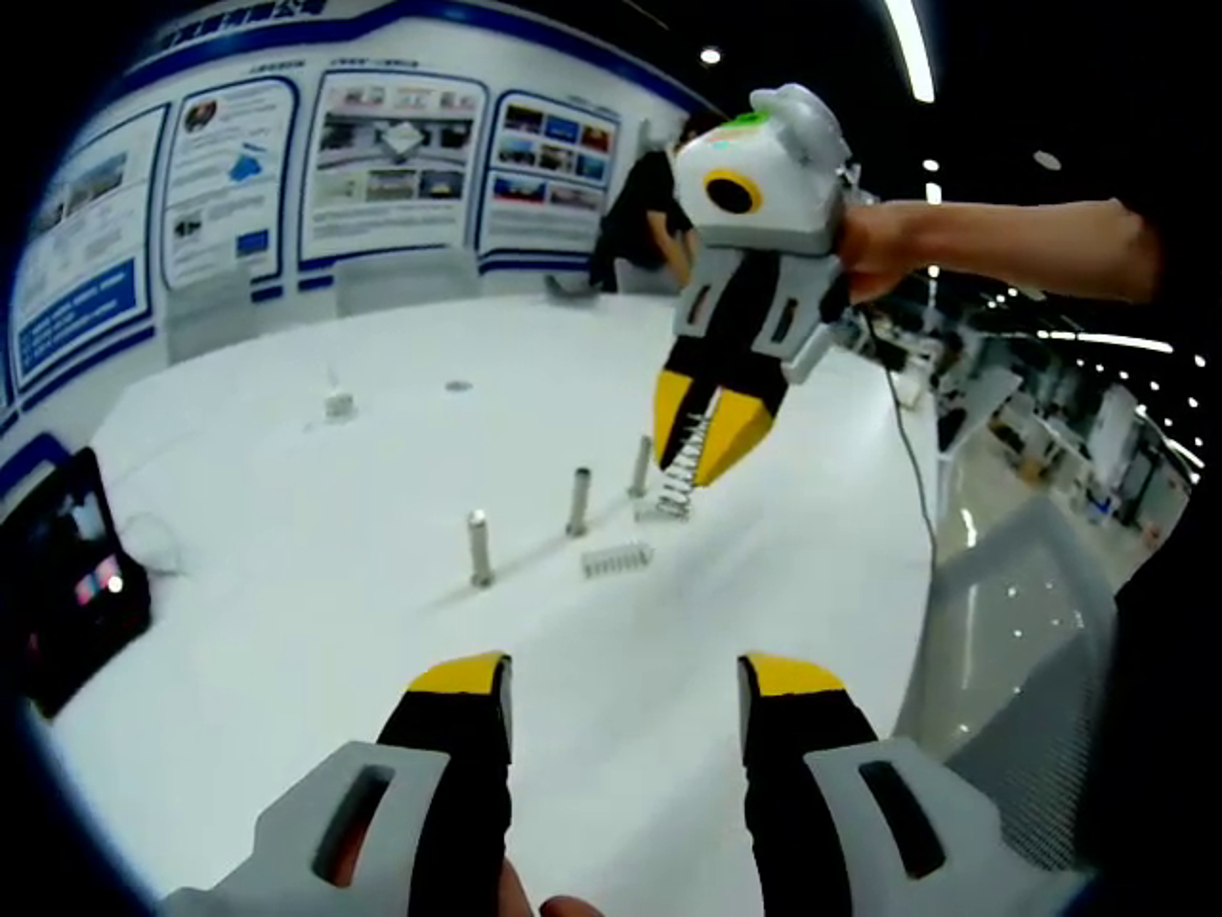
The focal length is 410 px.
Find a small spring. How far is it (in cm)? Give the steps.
Position in the image: (634, 554)
Edge pixels: (582, 567), (651, 551)
Size in pixels = √((651 - 582)² + (567 - 551)²) = 71 px
Real size ≈ 5.4 cm
Distance = focal length · real size / size in pixels = 410 · 5.4 / 71 = 31.2 cm
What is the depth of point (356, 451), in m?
0.348
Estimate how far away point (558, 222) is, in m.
2.216
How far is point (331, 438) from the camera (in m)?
0.359
